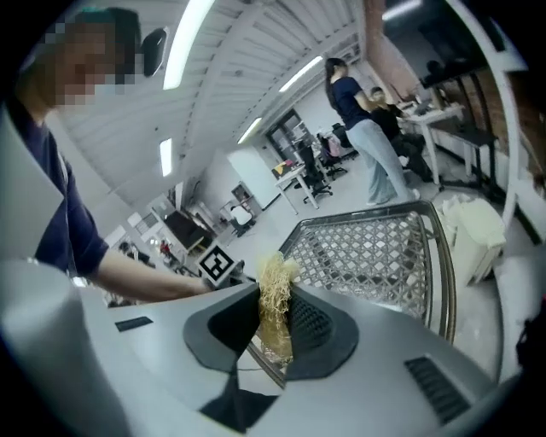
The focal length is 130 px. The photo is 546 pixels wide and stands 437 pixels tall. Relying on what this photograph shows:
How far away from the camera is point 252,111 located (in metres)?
2.850

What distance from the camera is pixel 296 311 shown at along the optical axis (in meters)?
0.076

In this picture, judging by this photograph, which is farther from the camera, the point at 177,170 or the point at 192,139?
the point at 177,170

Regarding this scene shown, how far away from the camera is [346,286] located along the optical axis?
0.943 ft

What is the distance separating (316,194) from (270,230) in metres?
1.179

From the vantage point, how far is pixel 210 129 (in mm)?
2432

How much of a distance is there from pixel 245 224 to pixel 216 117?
8.934 ft

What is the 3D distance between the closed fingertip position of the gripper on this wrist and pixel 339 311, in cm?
6.8

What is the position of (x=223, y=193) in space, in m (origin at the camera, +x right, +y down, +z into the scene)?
(-1.757, -0.789, 4.260)

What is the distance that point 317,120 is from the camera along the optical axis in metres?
3.425

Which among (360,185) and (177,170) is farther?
(177,170)

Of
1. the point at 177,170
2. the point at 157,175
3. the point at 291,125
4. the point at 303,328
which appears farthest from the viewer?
the point at 291,125

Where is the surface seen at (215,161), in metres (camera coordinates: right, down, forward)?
(-1.924, -1.792, 3.856)

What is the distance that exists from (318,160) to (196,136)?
2.672 meters

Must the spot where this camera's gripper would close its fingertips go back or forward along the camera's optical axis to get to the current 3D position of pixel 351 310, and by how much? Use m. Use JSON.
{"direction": "back", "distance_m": 0.056}

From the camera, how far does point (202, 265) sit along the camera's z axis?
0.216 metres

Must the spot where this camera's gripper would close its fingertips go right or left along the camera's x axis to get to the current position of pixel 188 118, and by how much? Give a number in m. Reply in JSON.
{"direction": "left", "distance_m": 1.500}

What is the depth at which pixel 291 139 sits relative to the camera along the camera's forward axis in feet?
13.701

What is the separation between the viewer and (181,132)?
1884 mm

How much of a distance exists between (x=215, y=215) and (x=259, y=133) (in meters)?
3.591

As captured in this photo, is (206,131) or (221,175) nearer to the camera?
(206,131)

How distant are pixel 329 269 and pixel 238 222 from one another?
332.7 centimetres

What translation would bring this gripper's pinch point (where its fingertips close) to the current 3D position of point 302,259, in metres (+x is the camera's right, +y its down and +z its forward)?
(0.118, 0.114, 0.374)

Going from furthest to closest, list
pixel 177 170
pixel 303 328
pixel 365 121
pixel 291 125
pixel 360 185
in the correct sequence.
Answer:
pixel 291 125, pixel 177 170, pixel 360 185, pixel 365 121, pixel 303 328

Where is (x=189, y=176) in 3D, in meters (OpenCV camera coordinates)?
(-2.681, -1.272, 3.598)

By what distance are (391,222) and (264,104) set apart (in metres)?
3.704

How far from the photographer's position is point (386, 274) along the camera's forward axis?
0.789 feet
